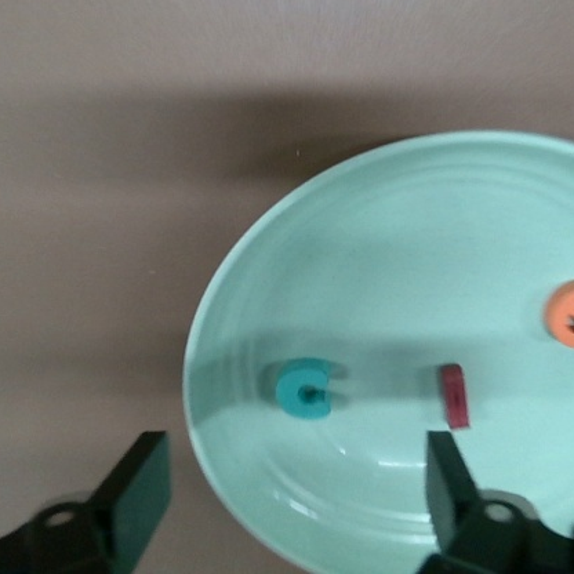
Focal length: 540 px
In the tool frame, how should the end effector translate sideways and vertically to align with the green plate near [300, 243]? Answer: left by 1 mm and up by 62 mm
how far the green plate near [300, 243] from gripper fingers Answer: approximately 68 mm
